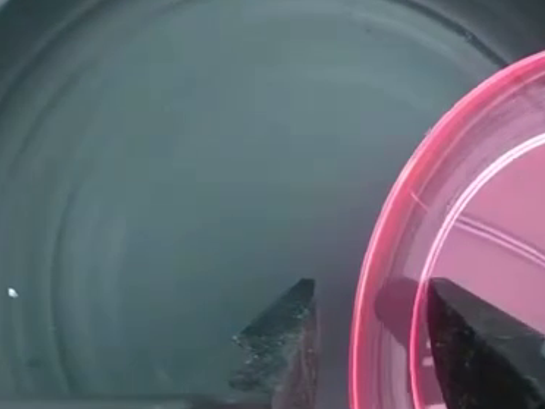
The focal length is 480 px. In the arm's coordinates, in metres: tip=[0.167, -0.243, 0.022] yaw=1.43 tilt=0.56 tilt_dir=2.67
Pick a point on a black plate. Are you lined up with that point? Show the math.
Black plate: at (172, 113)
Where the gripper would land: (379, 294)
Error right in the image ≈ -0.051 m
Error up in the image ≈ 0.046 m
Image right, in the arm's axes = (cos(yaw), sin(yaw)) = (cos(1.43), sin(1.43)) = (0.140, 0.990)
Image up, in the arm's axes = (-sin(yaw), cos(yaw)) = (-0.990, 0.140)
Move = error right × image right + error up × image up = -0.051 × (0.140, 0.990) + 0.046 × (-0.990, 0.140) = (-0.053, -0.044) m
New position = tip + move = (0.167, -0.243) + (-0.053, -0.044) = (0.114, -0.287) m
Length of the move = √((-0.053)² + (-0.044)²) = 0.069 m
Lined up (within 0.02 m)? 0.069 ≥ 0.02, so no
